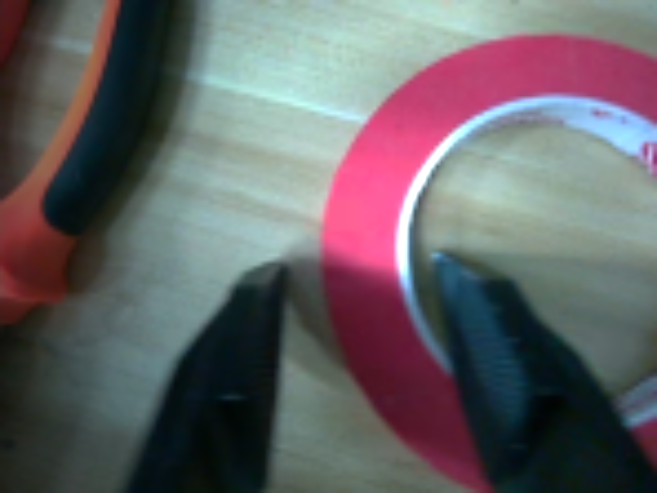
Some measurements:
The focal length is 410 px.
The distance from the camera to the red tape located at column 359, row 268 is 0.099 metres.
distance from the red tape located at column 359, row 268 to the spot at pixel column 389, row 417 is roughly 0.036 metres
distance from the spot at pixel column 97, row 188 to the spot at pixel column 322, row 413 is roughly 0.079 metres
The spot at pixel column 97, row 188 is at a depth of 0.100 metres.
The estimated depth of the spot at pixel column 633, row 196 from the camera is 0.105 metres.
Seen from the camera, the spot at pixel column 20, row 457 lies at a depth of 0.105 metres.
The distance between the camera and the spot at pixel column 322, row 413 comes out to 0.101 metres.
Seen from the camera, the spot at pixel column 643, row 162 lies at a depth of 0.104 metres.
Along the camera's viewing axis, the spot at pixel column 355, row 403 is 0.101 metres out.
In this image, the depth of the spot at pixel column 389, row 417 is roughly 0.095 metres.
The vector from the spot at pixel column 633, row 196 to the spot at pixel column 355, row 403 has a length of 0.090 metres.
